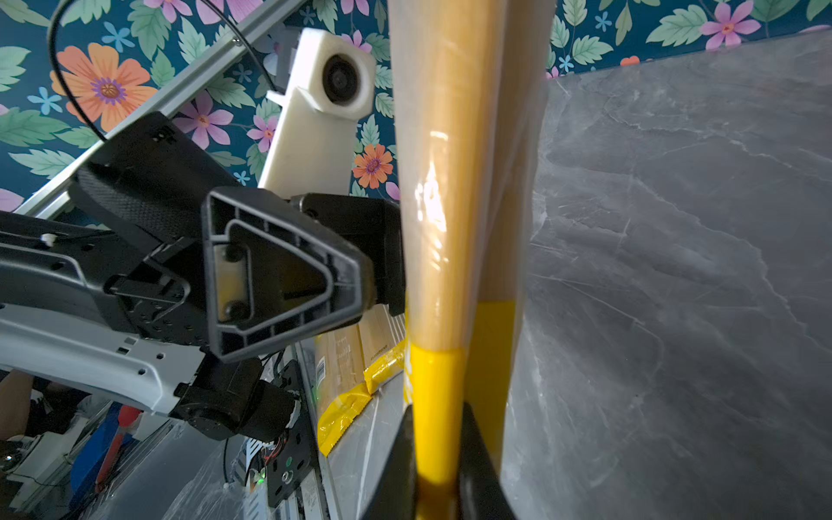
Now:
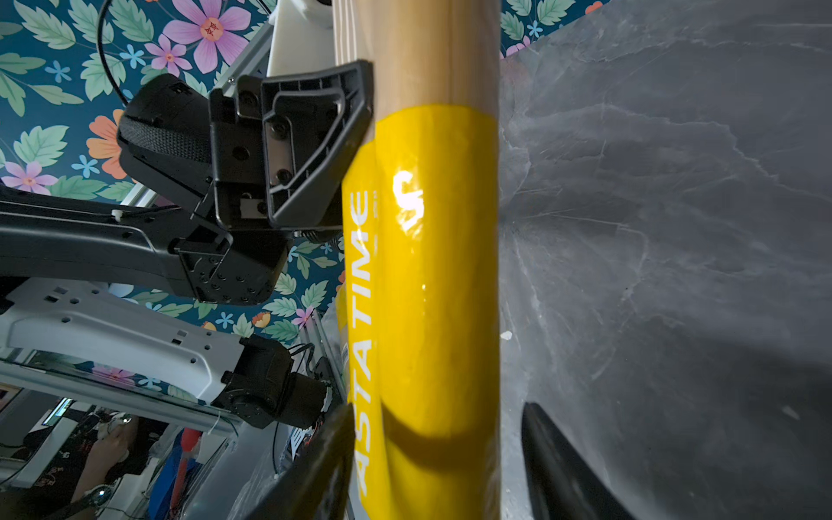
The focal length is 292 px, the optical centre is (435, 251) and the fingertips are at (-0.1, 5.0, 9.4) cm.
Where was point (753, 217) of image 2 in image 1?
[776, 362]
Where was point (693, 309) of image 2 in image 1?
[704, 443]
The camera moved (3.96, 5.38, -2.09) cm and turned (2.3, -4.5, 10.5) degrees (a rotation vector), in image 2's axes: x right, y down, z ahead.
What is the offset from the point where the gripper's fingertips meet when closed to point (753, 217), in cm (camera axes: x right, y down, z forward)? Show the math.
Match in image 1: (776, 362)
Lens distortion: small
Without the rotation = (776, 362) rotated by (-2.3, 4.5, -10.5) degrees = (859, 314)
Disparity in x = 859 - 753 = 106 px
Pixels from centre = 859 - 435 = 424 px
Depth = (focal length * move right - pixels from centre * move ahead) / disparity = (292 * 3.96 - 424 * (-2.09)) / 106 = (1156.32 - (-886.16)) / 106 = 2042.48 / 106 = 19.3 cm
Right of the camera ≈ 21.1 cm
Down from the camera ≈ -2.1 cm
From the fingertips = (right, down, depth) - fingertips = (21.1, -2.1, 19.3) - (-0.1, 5.0, 9.4) = (21.2, -7.1, 9.9) cm
Between the fingers? no
